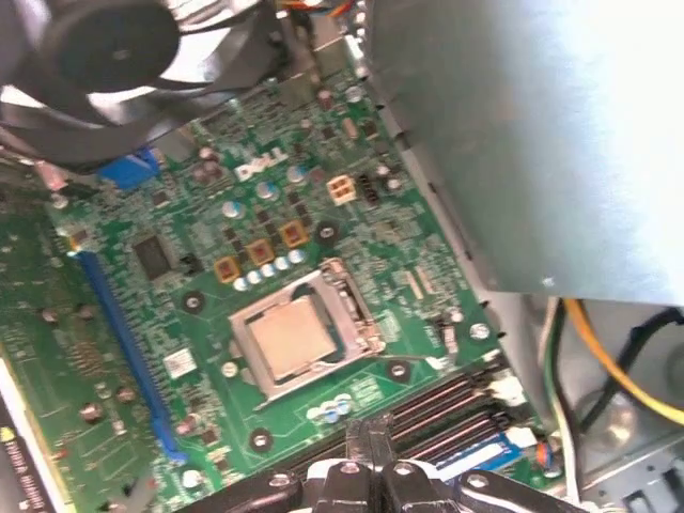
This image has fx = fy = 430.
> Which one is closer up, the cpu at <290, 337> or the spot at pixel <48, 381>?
the spot at pixel <48, 381>
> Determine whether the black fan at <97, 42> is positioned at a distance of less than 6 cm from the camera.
no
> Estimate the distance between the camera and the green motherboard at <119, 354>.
about 19.7 cm
